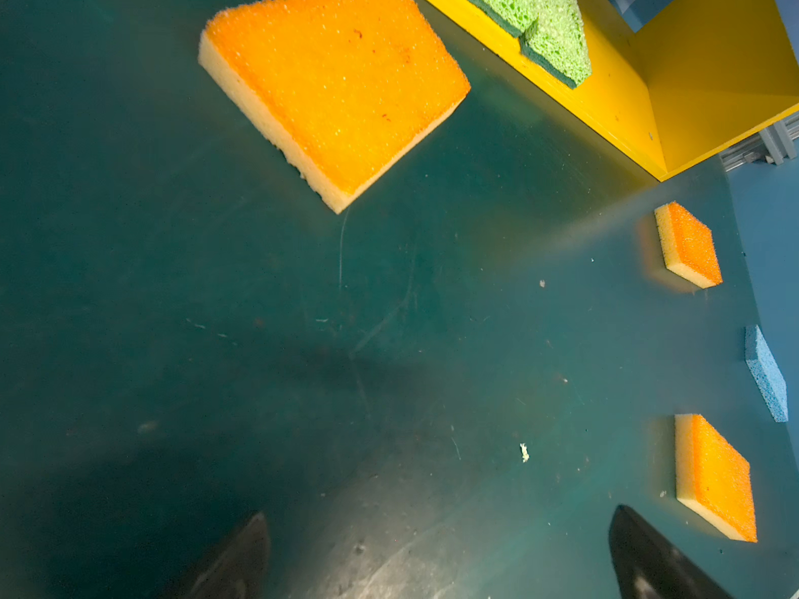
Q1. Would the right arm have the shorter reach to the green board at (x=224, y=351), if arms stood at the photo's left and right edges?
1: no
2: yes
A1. 1

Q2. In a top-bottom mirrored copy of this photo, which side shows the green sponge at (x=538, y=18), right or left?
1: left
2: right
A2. 2

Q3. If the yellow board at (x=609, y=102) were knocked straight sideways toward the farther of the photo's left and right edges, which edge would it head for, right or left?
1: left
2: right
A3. 1

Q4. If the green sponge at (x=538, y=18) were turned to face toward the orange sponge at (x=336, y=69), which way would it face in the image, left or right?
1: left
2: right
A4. 1

